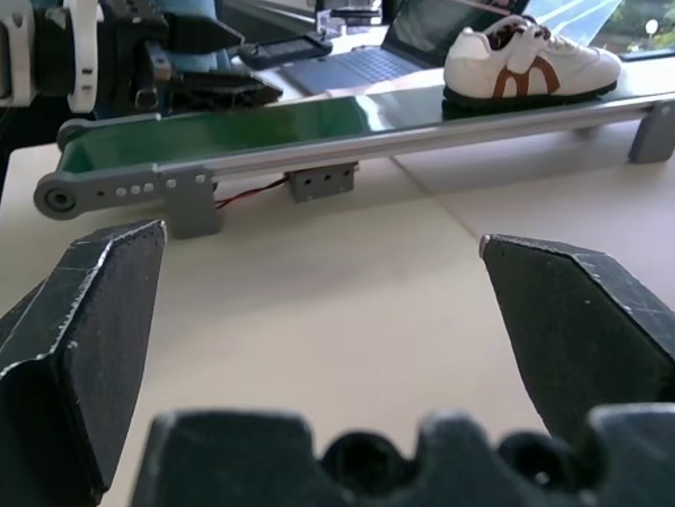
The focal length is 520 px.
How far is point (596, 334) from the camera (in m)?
0.070
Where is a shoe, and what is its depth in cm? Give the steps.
Location: (512, 65)
Edges: (447, 61), (620, 61)
Apparent size = 620 − 447 = 173 px
Actual size ≈ 14.0 cm
Depth = focal length × actual size ÷ apparent size = 520 × 14.0 ÷ 173 = 42.1 cm
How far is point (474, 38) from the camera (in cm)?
39.1
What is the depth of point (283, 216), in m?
0.398
